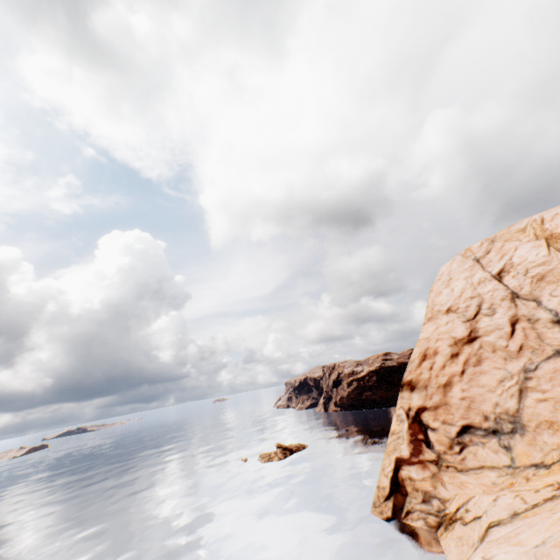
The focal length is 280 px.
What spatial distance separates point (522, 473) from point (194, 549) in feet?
104

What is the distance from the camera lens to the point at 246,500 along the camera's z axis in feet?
122

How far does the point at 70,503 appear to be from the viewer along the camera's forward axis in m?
49.8

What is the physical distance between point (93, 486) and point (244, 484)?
1508 inches

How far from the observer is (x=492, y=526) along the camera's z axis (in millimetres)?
17766

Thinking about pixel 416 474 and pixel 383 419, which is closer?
pixel 416 474

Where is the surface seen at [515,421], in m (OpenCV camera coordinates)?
(22.83, 13.68, 27.11)

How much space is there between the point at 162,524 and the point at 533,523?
3872 cm

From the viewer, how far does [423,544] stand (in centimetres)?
2264

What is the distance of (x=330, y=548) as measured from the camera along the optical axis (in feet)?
79.8

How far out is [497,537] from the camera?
1596 cm

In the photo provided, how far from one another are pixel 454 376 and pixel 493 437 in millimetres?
6962

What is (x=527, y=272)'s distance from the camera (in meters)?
31.4

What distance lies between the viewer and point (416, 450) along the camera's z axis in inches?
1230

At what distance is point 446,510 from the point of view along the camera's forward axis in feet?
79.9

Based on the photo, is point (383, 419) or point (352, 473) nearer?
point (352, 473)

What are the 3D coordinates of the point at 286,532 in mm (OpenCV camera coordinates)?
(656, 25230, 27984)

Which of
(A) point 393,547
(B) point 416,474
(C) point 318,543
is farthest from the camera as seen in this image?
(B) point 416,474

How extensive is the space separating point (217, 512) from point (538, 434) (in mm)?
36144

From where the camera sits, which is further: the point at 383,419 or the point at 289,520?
the point at 383,419

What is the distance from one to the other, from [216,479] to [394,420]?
3228 cm

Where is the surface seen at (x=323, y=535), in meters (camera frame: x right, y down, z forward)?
(4.08, 24.04, 26.39)

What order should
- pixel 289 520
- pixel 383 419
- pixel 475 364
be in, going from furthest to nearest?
1. pixel 383 419
2. pixel 475 364
3. pixel 289 520
